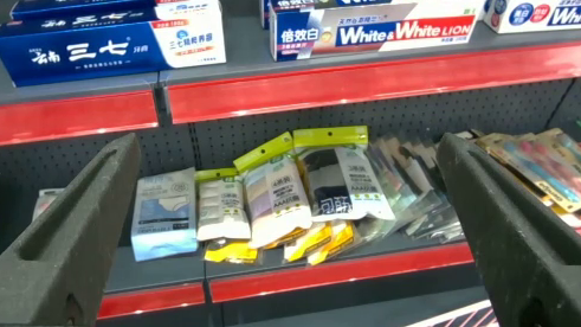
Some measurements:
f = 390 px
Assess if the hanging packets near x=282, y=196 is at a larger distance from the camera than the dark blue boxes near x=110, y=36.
yep
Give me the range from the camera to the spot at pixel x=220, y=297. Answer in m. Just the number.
0.712
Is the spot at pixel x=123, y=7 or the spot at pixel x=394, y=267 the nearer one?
spot at pixel x=123, y=7
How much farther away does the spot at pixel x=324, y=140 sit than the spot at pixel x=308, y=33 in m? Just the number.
0.442
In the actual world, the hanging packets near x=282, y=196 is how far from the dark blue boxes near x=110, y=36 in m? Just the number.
0.465
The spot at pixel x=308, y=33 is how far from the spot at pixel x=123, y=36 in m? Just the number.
0.187
